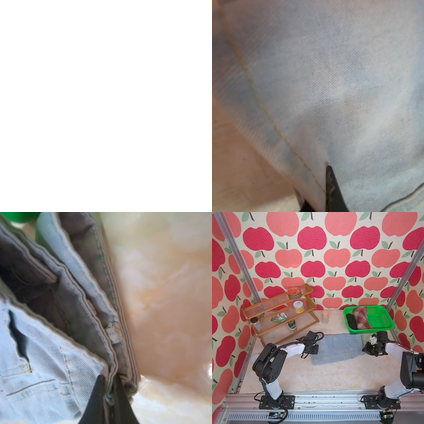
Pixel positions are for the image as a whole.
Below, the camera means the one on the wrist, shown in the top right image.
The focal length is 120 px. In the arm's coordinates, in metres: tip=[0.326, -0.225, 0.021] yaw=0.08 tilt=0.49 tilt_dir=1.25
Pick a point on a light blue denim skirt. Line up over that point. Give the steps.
Light blue denim skirt: pixel (358, 92)
Spot straight below the gripper: (324, 171)
Error right in the image: about 0.022 m
Error up in the image: about 0.058 m
Image right, in the arm's axes = (cos(yaw), sin(yaw)) = (cos(0.08), sin(0.08)) = (0.997, 0.080)
Image up, in the arm's axes = (-sin(yaw), cos(yaw)) = (-0.080, 0.997)
Move = error right * image right + error up * image up = 0.022 * (0.997, 0.080) + 0.058 * (-0.080, 0.997) = (0.017, 0.060) m
New position = tip + move = (0.326, -0.225) + (0.017, 0.060) = (0.343, -0.165) m
Length of the move = sqrt(0.017^2 + 0.060^2) = 0.062 m
Lined up to begin with (within 0.02 m)? 0.062 >= 0.02, so no
